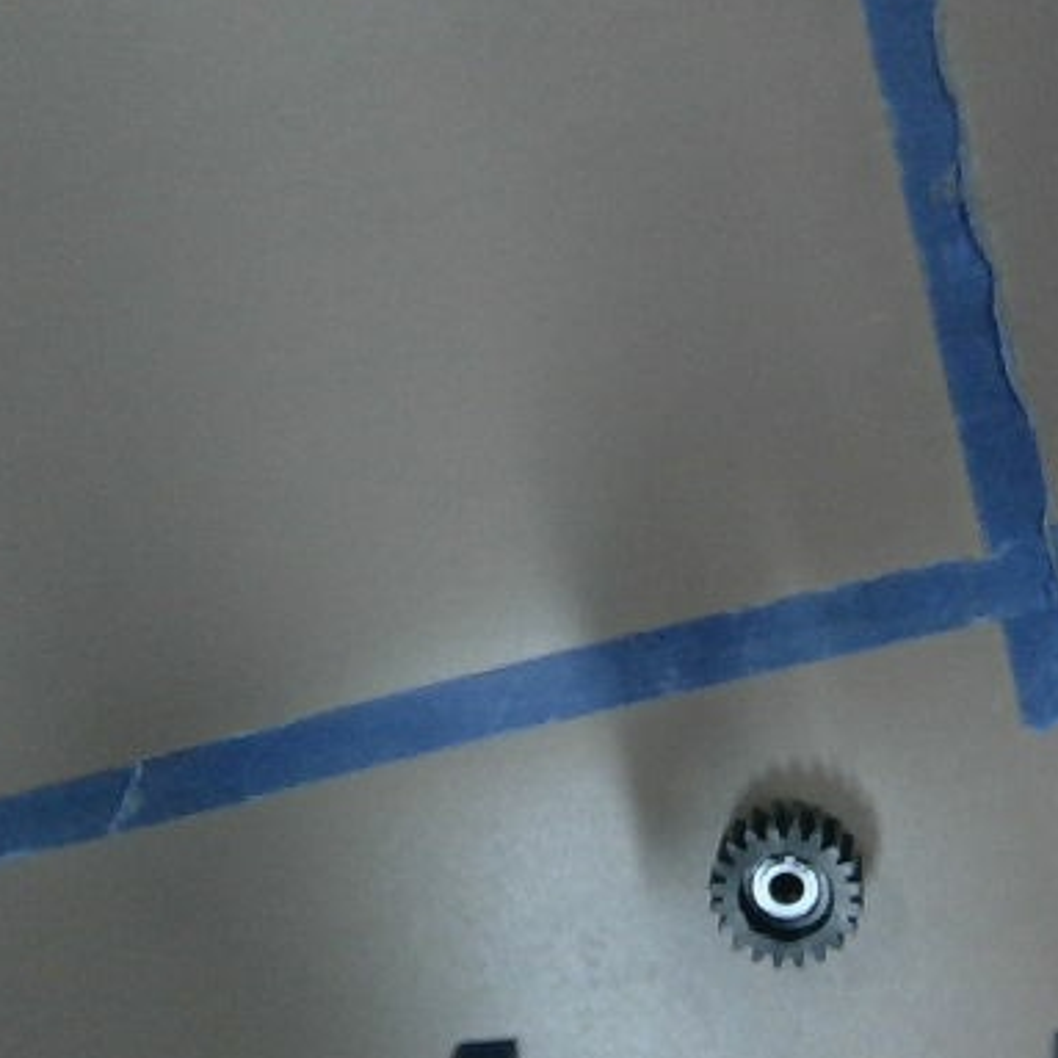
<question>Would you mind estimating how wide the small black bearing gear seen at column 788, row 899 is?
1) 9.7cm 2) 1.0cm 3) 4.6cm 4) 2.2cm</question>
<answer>4</answer>
